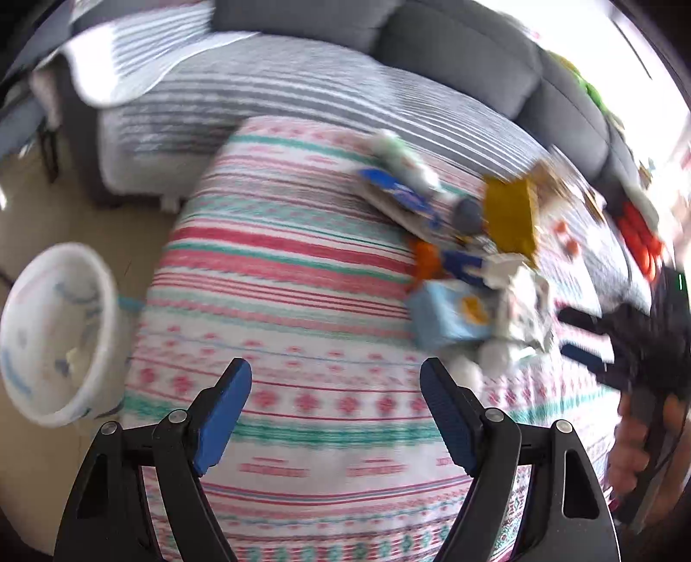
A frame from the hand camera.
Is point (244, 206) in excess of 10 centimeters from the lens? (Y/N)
Y
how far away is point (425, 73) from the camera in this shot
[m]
around 0.618 meters
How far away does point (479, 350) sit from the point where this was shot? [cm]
around 22.6 centimeters
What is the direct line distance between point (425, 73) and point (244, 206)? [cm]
around 82.7 centimeters
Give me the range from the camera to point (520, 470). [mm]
around 175 millimeters
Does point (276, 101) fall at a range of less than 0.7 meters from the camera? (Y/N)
Y
